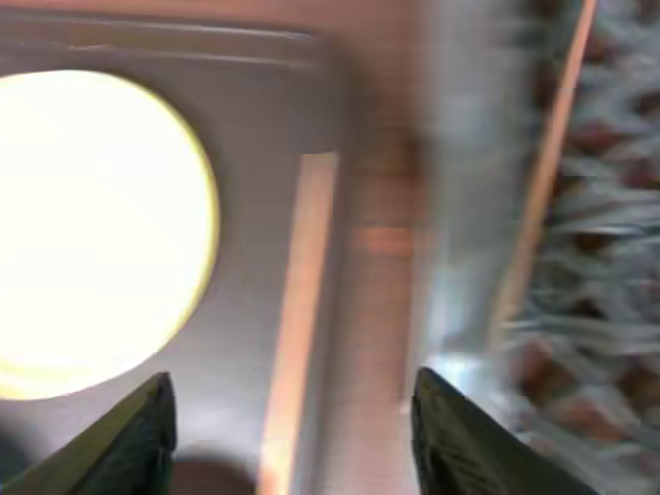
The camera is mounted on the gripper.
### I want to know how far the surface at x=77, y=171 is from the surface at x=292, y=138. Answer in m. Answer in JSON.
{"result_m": 0.132}

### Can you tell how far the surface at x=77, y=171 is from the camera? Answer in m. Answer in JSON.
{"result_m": 0.257}

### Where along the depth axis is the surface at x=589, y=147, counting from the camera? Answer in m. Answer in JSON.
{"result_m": 0.265}

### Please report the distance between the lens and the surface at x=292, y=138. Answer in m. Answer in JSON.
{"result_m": 0.266}

